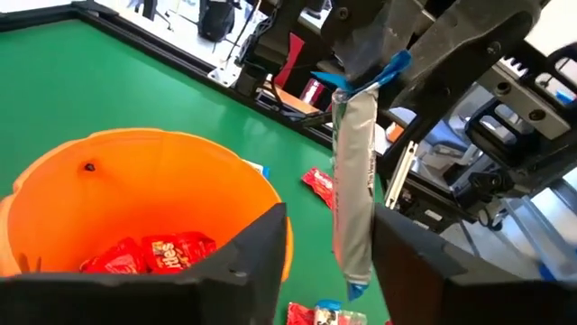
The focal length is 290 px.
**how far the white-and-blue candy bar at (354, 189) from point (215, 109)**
about 51.3 cm

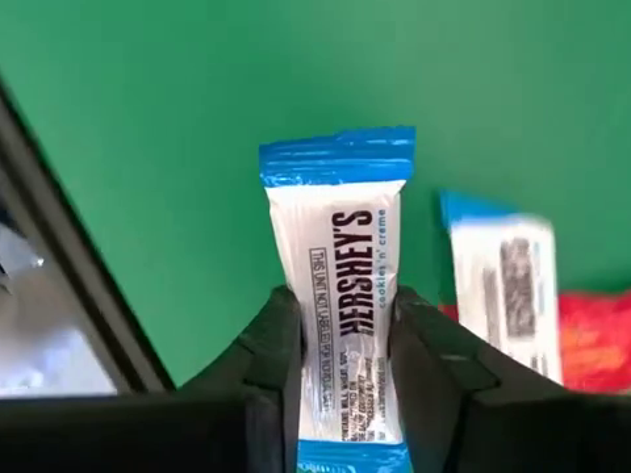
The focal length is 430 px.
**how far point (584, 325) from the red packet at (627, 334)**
about 1.5 cm

